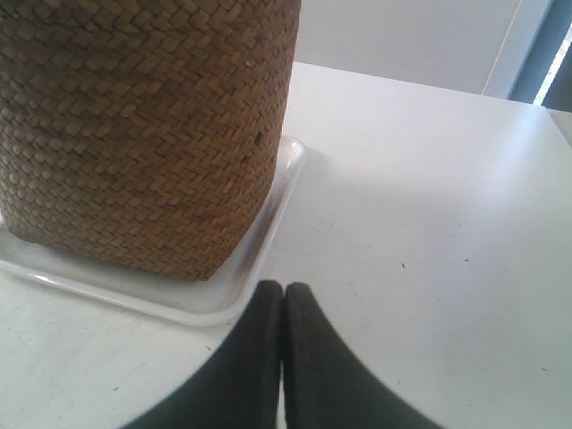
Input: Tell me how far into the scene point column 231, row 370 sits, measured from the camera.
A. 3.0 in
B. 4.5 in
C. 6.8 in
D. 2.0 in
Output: A. 3.0 in
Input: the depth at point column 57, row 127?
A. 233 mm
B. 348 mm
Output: A. 233 mm
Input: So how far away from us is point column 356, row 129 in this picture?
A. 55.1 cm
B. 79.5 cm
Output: A. 55.1 cm
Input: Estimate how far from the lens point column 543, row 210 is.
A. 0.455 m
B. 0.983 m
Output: A. 0.455 m
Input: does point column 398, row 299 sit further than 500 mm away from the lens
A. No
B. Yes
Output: A. No
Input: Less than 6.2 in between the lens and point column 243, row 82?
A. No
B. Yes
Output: A. No
